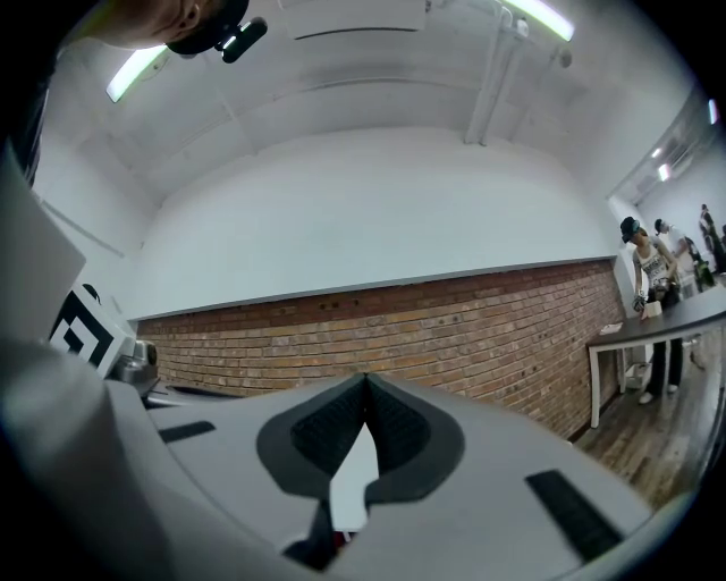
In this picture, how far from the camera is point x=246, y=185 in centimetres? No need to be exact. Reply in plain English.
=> Maybe 123cm.
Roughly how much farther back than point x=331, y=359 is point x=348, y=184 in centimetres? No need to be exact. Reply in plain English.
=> 23cm more distance.
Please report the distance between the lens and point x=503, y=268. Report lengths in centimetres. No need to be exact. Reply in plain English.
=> The depth is 84cm.
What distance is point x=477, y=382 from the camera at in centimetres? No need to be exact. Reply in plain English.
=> It's about 77cm away.
